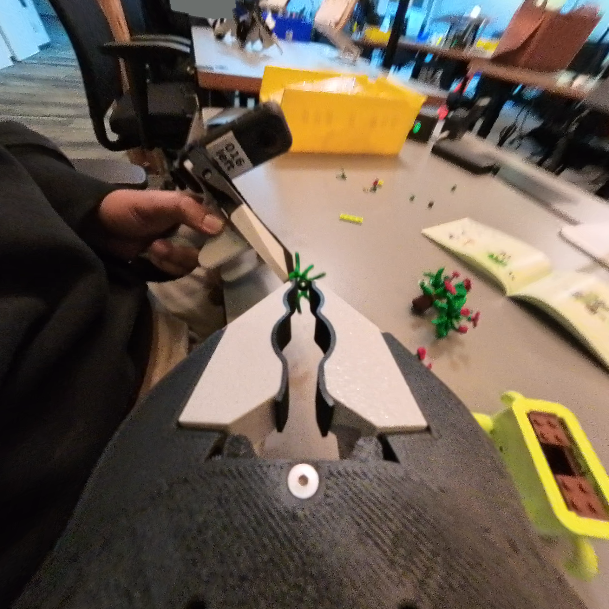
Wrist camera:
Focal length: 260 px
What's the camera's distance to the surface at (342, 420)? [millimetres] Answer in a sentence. The depth of the surface at (342, 420) is 70 mm.
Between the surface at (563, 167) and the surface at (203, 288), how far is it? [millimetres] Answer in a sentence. Going straight from the surface at (203, 288) to the surface at (563, 167) covers 2316 mm.
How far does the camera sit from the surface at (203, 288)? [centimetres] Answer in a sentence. The surface at (203, 288) lies at roughly 34 cm from the camera.
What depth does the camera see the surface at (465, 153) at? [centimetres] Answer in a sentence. The distance between the lens and the surface at (465, 153) is 57 cm.
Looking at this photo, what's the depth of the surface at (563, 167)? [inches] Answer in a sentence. From the viewpoint of this photo, the surface at (563, 167) is 63 in away.
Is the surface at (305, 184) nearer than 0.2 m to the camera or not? no
